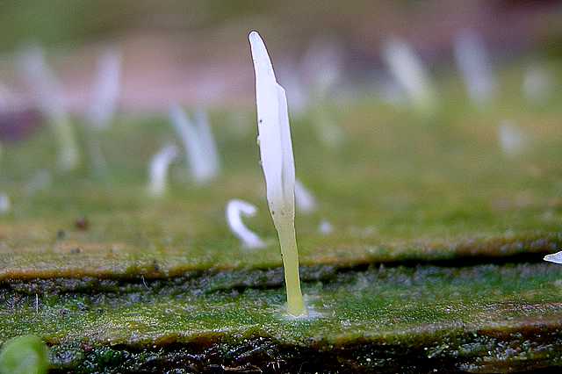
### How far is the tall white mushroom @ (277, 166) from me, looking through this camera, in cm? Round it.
4

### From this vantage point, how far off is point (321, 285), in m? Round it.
0.05

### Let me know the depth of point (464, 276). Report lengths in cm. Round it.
5

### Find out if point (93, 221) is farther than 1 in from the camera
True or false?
true

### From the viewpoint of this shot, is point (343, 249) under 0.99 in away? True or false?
false

